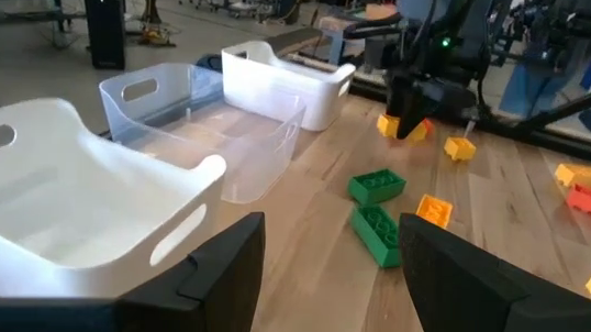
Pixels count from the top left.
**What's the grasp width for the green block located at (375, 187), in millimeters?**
Roughly 36 mm.

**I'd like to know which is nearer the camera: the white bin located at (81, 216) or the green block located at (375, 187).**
The white bin.

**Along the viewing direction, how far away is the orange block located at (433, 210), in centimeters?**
Roughly 37.3 cm.

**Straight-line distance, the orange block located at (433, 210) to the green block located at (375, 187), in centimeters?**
Roughly 6.7 cm.

